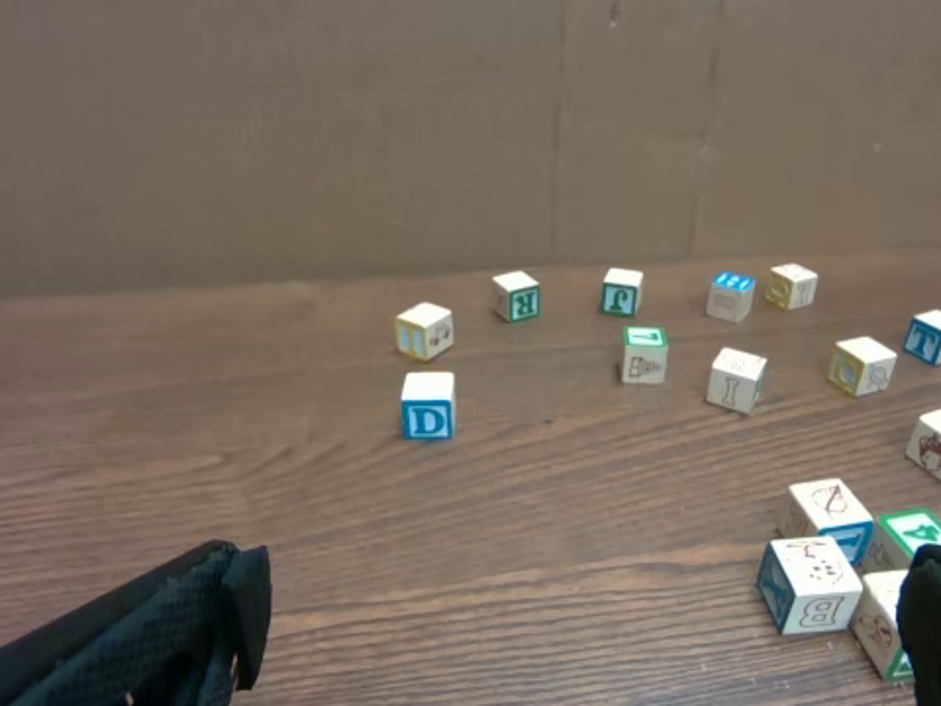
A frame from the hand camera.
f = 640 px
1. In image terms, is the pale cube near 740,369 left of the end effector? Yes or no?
No
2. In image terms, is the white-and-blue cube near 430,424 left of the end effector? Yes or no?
Yes
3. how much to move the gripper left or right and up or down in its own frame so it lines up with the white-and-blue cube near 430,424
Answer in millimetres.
79mm to the left; 135mm down
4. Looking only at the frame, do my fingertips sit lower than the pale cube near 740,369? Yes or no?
Yes
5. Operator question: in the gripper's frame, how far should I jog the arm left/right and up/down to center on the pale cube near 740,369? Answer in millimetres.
117mm to the right; 120mm down
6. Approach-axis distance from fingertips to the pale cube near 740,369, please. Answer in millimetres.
301mm
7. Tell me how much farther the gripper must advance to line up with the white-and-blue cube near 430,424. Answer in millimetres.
257mm
